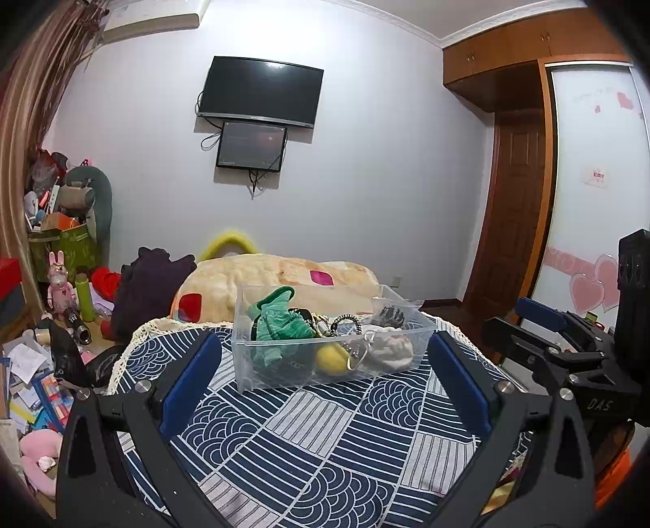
the dark garment at pixel [150, 284] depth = 617 millimetres
camera-nearest of the beige blanket at pixel [276, 272] and the blue-and-white patterned cloth at pixel [309, 439] = the blue-and-white patterned cloth
distance camera to the yellow ball at pixel [331, 360] = 269 millimetres
